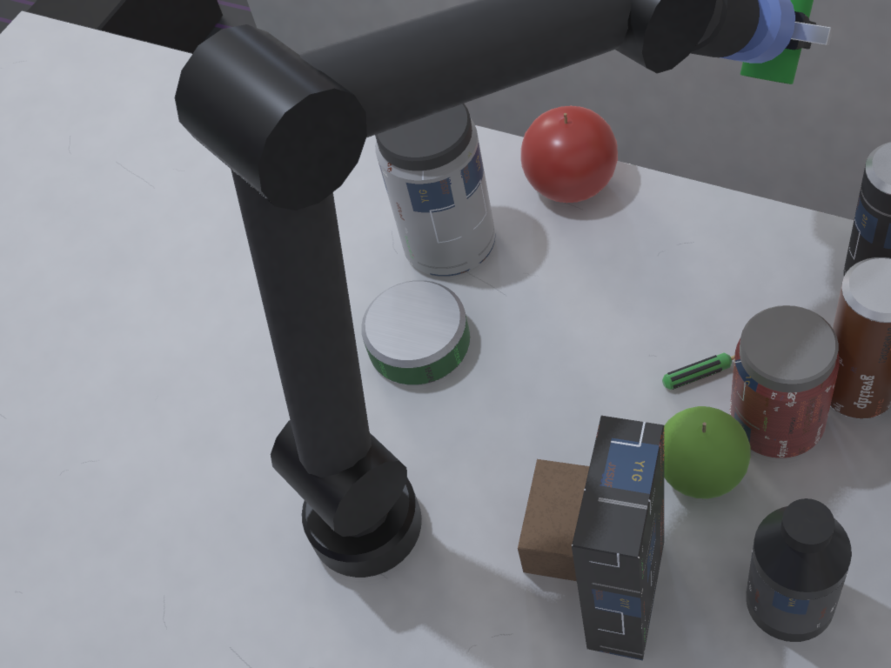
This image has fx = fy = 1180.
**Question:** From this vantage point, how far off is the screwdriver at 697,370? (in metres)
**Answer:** 0.906

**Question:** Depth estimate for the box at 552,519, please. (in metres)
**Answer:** 0.821

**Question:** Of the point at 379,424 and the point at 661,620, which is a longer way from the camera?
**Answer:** point at 379,424

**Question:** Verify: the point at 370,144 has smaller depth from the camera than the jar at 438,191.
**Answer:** No.

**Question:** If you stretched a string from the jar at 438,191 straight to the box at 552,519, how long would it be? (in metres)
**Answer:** 0.268

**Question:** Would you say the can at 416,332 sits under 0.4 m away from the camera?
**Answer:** No.

